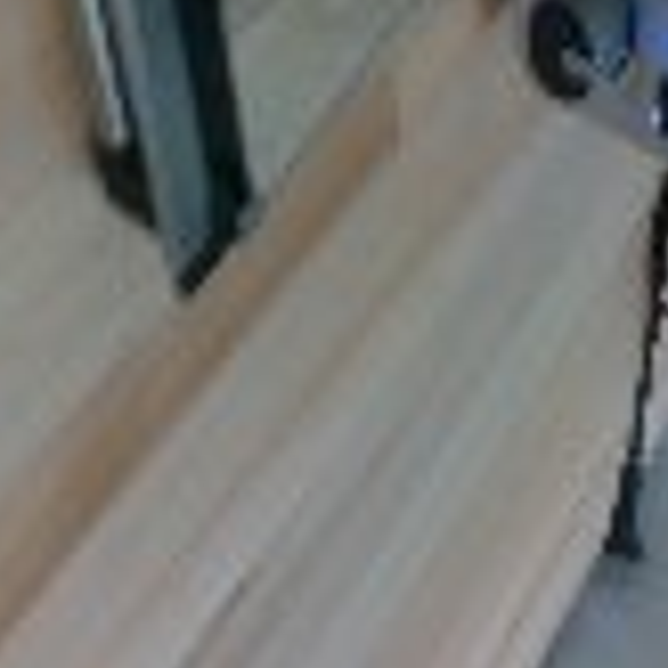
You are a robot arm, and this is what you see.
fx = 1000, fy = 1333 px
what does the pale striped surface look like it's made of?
Wood, or a wood-look laminate.
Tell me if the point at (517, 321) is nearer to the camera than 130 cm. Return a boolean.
True
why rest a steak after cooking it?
So the juices redistribute and stay in the meat.
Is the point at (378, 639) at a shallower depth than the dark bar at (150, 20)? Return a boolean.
False
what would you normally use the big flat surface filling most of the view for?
Working or putting things on.
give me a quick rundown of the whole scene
A blurry, tilted view of a pale surface with wood-like grain running diagonally. A grey and black bar-shaped part comes in from the top left, and a grey object with a round black part and a bit of blue sits in the top right corner. A thin dark cord-like shape runs down the right side, with a plain grey area at the bottom right.
